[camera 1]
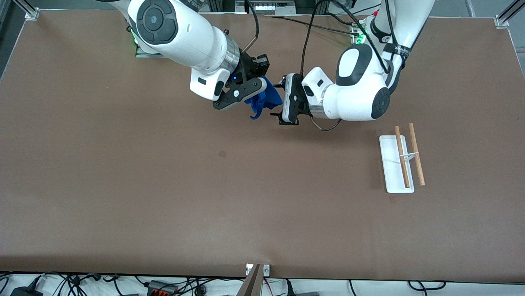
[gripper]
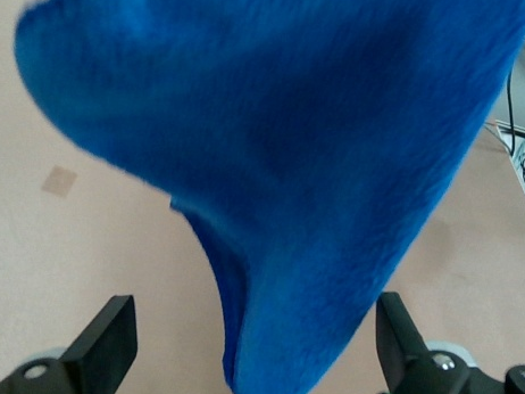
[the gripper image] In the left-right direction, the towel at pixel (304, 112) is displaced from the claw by 16 mm right.
